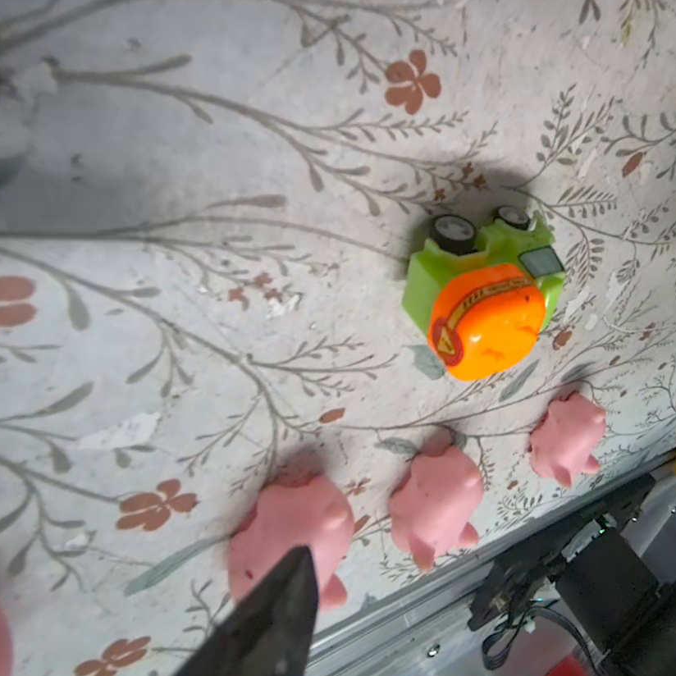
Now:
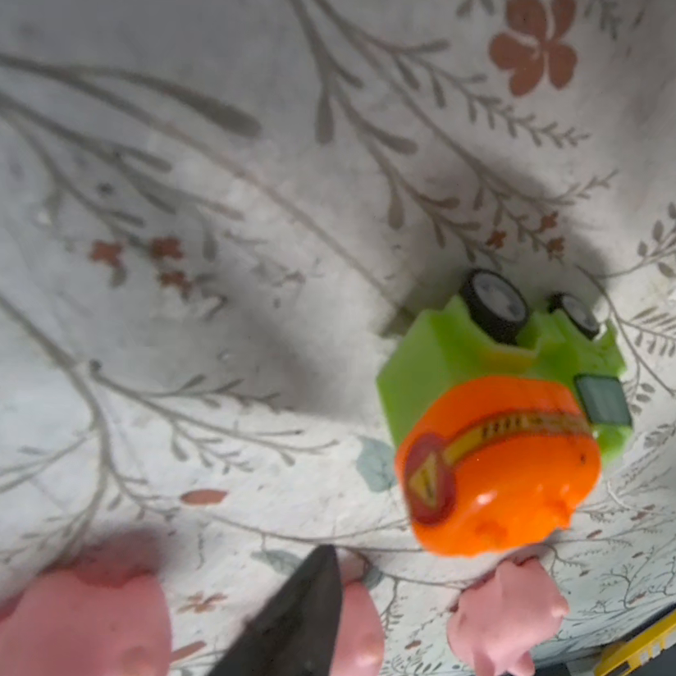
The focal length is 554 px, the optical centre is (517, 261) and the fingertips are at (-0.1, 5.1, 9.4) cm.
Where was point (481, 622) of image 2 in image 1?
[549, 446]
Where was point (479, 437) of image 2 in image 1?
[462, 309]
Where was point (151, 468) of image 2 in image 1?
[297, 406]
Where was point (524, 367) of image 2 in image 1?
[483, 263]
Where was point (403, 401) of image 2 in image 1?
[420, 313]
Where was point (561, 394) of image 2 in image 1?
[508, 268]
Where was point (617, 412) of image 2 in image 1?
[551, 265]
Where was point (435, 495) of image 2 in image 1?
[452, 348]
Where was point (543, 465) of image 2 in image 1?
[503, 309]
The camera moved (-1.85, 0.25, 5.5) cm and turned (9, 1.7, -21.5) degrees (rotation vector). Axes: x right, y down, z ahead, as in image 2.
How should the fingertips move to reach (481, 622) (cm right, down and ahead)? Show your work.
In image 1: (549, 446)
Lens distortion: small, but non-square pixels can throw off triangulation
Estimated depth ≈ 19.7 cm
Right of the camera ≈ -1.3 cm
Down from the camera ≈ 12.0 cm
From the fingertips = (right, down, depth) − fingertips = (-1.3, 12.0, 19.7) − (-0.1, 5.1, 9.4) = (-1.2, 6.9, 10.3) cm
Between the fingers? no
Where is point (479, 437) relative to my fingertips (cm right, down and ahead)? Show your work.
In image 1: (462, 309)
Lens distortion: small, but non-square pixels can throw off triangulation
Estimated depth ≈ 7.5 cm
Right of the camera ≈ -0.5 cm
Down from the camera ≈ 2.2 cm
From the fingertips = (right, down, depth) − fingertips = (-0.5, 2.2, 7.5) − (-0.1, 5.1, 9.4) = (-0.4, -2.9, -1.9) cm
Between the fingers? no
